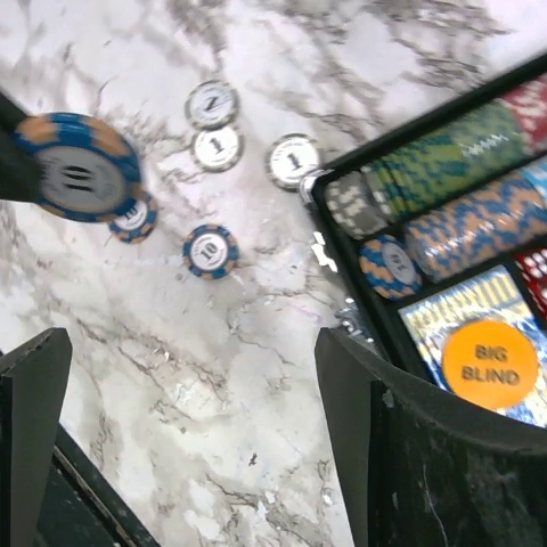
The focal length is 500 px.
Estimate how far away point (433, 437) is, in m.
0.072
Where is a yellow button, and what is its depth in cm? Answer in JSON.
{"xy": [489, 361], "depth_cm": 27.1}
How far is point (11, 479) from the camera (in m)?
0.105
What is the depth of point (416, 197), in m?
0.289
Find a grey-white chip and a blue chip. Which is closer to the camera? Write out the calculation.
Grey-white chip: at (214, 148), depth ≈ 36.7 cm
Blue chip: at (83, 153), depth ≈ 13.7 cm
Depths: 13.7 < 36.7
Closer: blue chip
